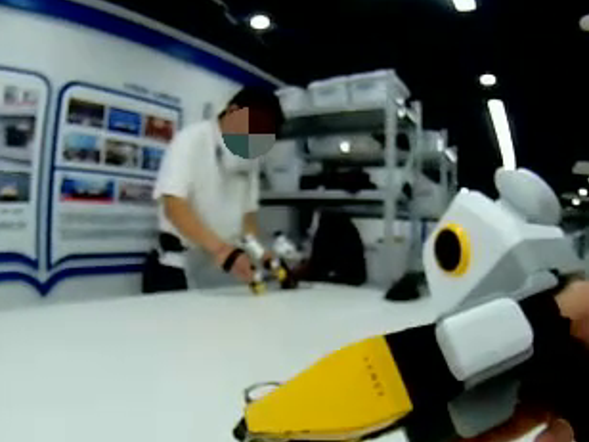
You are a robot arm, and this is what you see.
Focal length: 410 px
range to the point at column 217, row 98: 123 inches.
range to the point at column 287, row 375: 22 inches.
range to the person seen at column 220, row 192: 60 inches.
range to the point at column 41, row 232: 76 inches.
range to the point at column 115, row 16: 90 inches.
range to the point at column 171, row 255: 60 inches.
